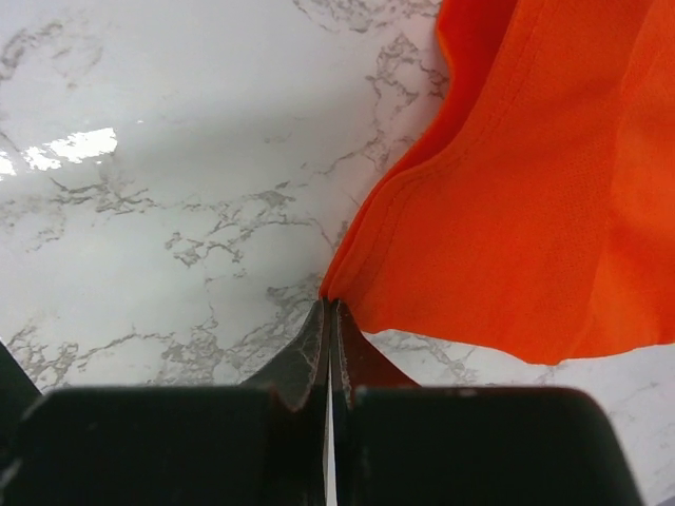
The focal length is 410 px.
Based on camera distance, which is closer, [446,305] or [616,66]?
[616,66]

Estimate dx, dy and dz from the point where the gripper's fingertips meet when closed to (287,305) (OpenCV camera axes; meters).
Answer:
(-0.016, -0.002, 0.001)

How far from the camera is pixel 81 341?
0.13m

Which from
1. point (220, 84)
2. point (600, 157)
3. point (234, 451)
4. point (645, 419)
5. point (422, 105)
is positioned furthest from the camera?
point (645, 419)

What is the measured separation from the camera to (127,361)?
0.14 m

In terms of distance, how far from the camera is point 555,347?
19.0 centimetres

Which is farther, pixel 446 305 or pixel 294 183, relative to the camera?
pixel 446 305

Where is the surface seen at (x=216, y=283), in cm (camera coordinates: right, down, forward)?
(-4.0, 1.0, 13.7)

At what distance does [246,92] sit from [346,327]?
0.234 feet

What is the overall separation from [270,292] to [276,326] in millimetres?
15

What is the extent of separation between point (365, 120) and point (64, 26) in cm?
8.1

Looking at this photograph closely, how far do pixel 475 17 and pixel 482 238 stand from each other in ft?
0.26

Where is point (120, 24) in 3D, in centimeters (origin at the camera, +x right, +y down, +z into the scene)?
(-5.2, -5.5, 9.9)

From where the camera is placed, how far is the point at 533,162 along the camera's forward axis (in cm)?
15.0

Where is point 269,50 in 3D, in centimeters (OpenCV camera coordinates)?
(-1.8, -5.5, 11.1)

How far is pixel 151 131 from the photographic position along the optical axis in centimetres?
11.1

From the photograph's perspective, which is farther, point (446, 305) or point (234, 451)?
point (446, 305)

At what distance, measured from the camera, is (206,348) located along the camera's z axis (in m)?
0.15

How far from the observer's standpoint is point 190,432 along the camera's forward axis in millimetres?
32

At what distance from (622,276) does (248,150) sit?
18.9 cm

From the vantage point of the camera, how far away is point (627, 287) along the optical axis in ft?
0.67

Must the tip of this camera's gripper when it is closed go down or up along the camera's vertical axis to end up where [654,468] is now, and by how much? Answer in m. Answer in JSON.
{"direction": "down", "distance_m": 0.160}

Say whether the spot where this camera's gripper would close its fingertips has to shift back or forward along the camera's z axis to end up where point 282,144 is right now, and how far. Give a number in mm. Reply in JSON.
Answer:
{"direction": "back", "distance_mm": 25}

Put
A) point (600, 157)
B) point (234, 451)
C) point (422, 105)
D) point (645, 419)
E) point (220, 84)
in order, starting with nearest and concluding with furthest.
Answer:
point (234, 451) < point (220, 84) < point (422, 105) < point (600, 157) < point (645, 419)

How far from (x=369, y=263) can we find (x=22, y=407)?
127 millimetres

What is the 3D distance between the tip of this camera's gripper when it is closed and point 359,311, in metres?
0.01

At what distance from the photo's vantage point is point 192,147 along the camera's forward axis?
0.12 metres
